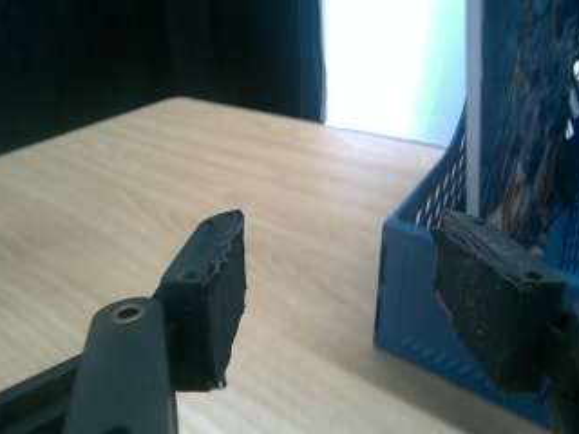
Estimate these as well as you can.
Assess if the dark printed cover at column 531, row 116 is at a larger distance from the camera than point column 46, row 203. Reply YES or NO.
NO
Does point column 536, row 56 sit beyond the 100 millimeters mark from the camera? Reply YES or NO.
YES
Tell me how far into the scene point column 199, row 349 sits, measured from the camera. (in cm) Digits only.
7
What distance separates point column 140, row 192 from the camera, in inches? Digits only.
16
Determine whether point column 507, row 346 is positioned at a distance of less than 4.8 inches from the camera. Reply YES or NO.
YES
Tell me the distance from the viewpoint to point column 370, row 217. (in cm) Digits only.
34
